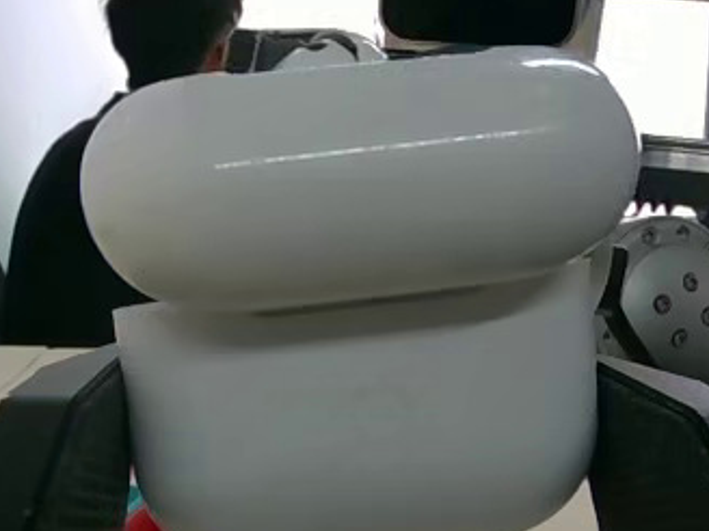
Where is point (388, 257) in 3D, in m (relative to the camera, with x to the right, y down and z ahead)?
(0.003, -0.001, 0.081)

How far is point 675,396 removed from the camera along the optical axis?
0.084m

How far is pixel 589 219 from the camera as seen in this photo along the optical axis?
0.083 meters

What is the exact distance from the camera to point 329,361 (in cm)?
8.8

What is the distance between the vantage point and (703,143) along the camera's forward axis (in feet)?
0.636

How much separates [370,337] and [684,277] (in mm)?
203

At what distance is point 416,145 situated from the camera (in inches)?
3.12

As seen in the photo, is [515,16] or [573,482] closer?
[573,482]

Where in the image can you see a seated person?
[59, 244]

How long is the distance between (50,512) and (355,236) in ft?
0.117

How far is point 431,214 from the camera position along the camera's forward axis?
0.261ft

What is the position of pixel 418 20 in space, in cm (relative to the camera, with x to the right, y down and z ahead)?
(1.3, -5.3, 19.2)

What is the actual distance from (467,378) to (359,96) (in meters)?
0.030

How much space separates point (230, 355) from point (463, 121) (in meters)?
0.032

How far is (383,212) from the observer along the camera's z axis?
0.259 feet

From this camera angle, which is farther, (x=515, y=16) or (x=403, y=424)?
(x=515, y=16)

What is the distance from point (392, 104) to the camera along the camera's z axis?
0.267 feet
